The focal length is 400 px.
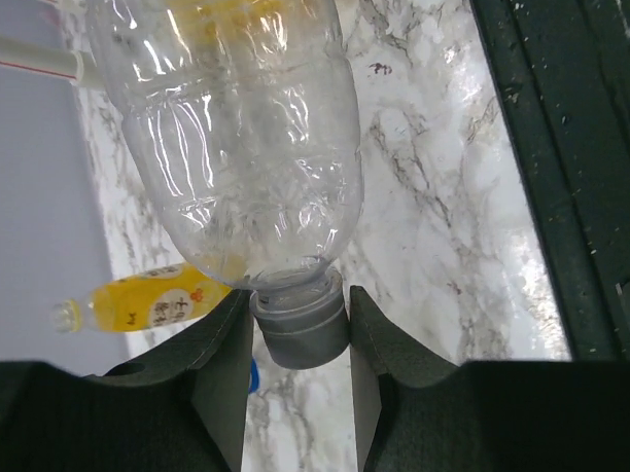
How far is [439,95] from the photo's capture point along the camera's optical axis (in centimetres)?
35.6

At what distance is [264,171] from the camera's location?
0.342 ft

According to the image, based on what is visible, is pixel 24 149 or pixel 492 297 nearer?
pixel 492 297

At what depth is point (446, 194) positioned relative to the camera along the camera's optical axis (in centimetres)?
36.0

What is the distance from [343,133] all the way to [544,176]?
0.27 meters

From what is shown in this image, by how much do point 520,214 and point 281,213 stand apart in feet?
0.91

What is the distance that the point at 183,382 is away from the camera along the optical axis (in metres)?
0.07

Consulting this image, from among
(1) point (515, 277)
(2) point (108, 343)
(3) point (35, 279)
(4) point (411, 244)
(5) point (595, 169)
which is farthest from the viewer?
(2) point (108, 343)

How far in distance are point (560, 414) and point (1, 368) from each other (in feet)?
0.16

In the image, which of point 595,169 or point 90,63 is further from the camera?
point 90,63

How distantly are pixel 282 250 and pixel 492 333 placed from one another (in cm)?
29.6

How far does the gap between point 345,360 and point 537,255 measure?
22.8 cm

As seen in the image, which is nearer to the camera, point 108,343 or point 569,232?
point 569,232

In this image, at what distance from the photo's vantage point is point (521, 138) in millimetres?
318

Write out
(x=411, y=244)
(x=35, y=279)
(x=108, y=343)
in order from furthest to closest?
1. (x=108, y=343)
2. (x=35, y=279)
3. (x=411, y=244)

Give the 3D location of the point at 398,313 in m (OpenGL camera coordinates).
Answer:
(0.083, -0.077, -0.398)

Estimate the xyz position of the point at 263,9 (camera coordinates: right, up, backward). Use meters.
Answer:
(-0.013, 0.055, -0.099)

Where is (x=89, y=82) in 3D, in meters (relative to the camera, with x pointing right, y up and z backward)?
(-0.224, 0.152, -0.402)

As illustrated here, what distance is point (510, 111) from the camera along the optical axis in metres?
0.32

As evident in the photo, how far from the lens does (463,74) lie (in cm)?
34.2

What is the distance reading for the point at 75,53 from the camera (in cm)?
38.9

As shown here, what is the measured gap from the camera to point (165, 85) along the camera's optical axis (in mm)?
100

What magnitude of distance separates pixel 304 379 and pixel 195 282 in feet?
0.57
